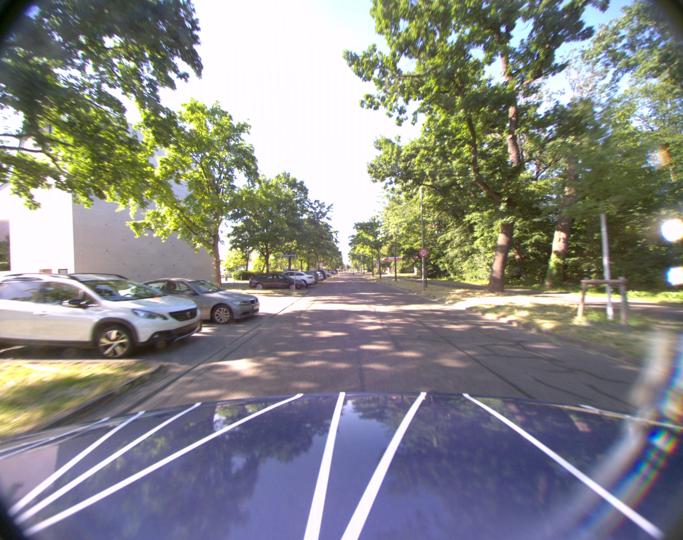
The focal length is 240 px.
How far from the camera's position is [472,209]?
816 inches

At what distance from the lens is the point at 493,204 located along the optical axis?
12396 mm

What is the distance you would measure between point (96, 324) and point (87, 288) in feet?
3.55

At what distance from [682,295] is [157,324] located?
18.0 meters

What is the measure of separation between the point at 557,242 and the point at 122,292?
20.2m

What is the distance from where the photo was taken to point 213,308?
7.11 m

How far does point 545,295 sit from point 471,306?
565 cm

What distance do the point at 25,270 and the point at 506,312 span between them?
33.9m

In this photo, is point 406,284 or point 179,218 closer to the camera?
point 179,218

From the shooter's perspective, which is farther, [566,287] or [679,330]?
[566,287]

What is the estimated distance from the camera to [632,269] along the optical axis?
39.5ft

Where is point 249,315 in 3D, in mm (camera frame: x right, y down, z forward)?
(-2964, 1355, 7583)

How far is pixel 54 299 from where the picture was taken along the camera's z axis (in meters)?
4.51

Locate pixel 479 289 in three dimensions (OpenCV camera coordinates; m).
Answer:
(9.53, 1.16, 16.68)

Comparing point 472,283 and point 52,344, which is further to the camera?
point 472,283

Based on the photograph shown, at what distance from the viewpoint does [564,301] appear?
1045cm

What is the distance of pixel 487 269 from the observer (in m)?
21.6

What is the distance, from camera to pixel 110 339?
4.25m

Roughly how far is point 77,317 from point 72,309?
6.7 inches

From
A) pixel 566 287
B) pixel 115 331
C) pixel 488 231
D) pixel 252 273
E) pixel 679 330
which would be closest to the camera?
pixel 115 331

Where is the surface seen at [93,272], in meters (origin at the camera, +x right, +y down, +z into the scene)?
(-20.74, -0.05, 19.98)

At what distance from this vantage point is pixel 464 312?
9.51 metres

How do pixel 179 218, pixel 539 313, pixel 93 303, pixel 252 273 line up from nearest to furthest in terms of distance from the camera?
pixel 93 303 < pixel 539 313 < pixel 179 218 < pixel 252 273
